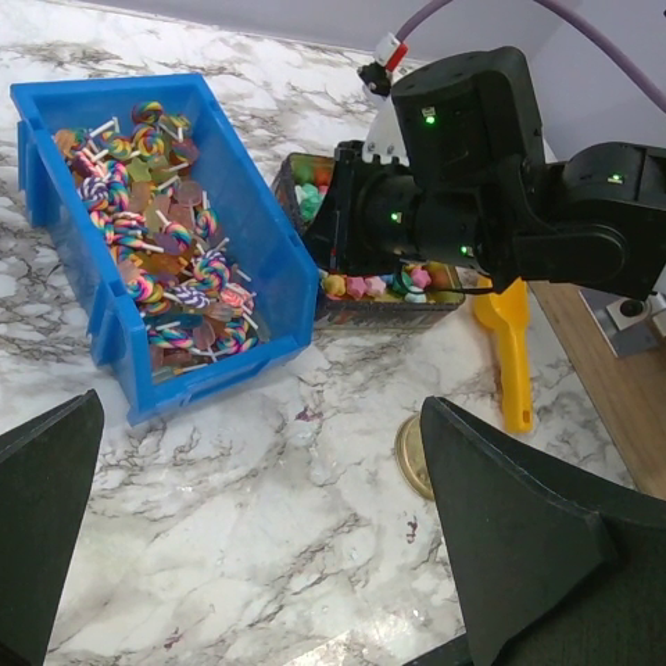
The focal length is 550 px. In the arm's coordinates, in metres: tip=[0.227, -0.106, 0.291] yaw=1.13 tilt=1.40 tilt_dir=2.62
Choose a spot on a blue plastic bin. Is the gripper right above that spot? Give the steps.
Blue plastic bin: at (269, 250)
Spot straight below the gripper: (116, 548)
Gap right in the image ~ 0.076 m
Gap up in the image ~ 0.216 m
Image right, in the arm's axes = (cos(yaw), sin(yaw)) = (cos(1.13), sin(1.13)) = (0.427, 0.904)
Image up, in the arm's axes = (-sin(yaw), cos(yaw)) = (-0.904, 0.427)
Move = gap right * image right + gap up * image up = 0.076 * (0.427, 0.904) + 0.216 * (-0.904, 0.427) = (-0.163, 0.161) m
Target = tip + move = (0.227, -0.106) + (-0.163, 0.161) = (0.064, 0.055) m
Distance to move = sqrt((-0.163)**2 + 0.161**2) = 0.229 m
Lined up (within 0.02 m)? 0.229 >= 0.02, so no
